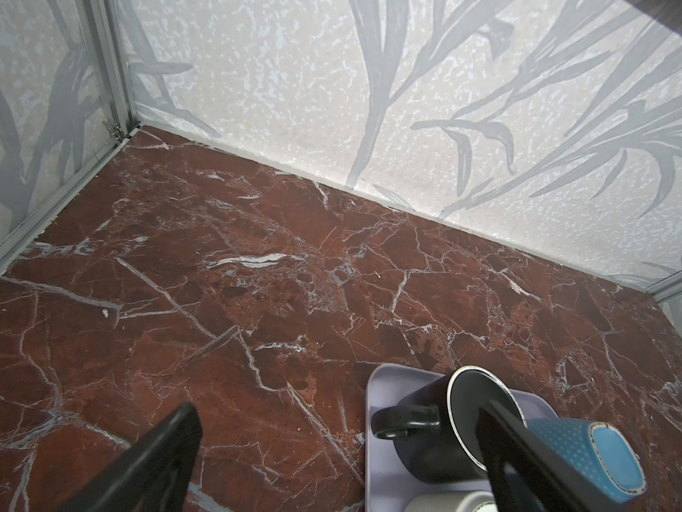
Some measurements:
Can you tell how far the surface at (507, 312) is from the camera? 47.9 centimeters
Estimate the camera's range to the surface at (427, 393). 27.3 centimeters
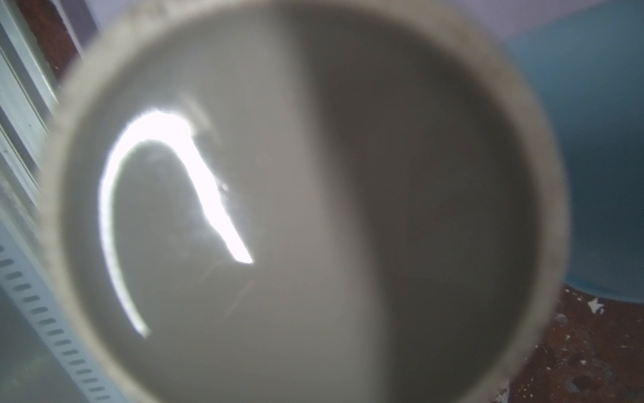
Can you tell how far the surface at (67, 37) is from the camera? 13.0 centimeters
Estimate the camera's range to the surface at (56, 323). 19.2 centimeters
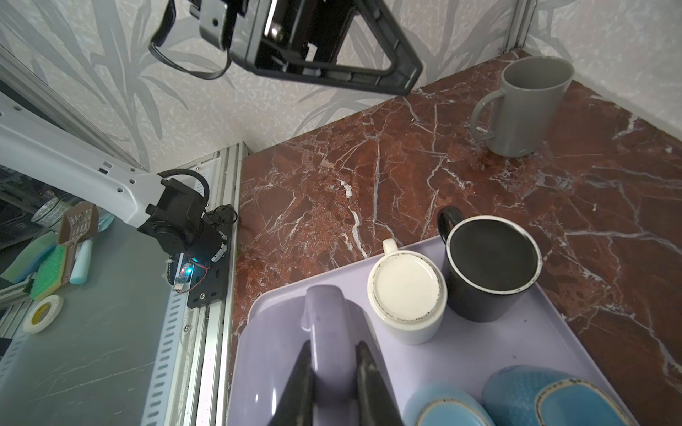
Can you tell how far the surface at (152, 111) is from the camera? 57.5 centimeters
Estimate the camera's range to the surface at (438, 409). 17.9 centimeters
